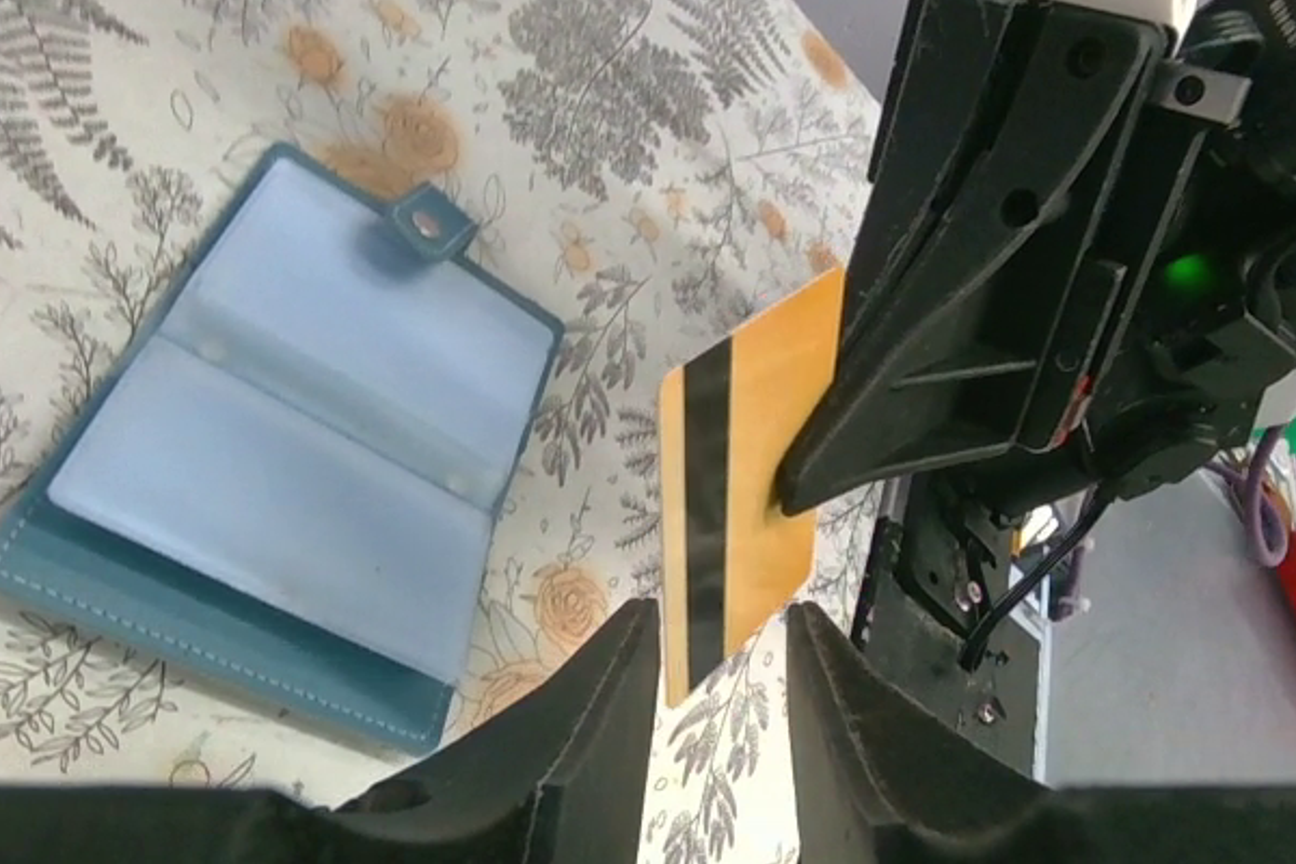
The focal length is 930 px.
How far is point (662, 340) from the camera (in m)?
0.36
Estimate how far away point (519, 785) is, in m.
0.08
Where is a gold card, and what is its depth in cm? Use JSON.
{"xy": [741, 396], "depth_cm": 16.5}
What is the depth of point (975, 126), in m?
0.20
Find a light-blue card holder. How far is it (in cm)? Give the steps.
Pixel: (251, 519)
Edges: (125, 356), (499, 505)
Apparent size = √((499 − 125)² + (505 − 356)²) = 403 px
Actual size ≈ 9.9 cm
Depth = focal length × actual size ÷ apparent size = 930 × 9.9 ÷ 403 = 22.8 cm
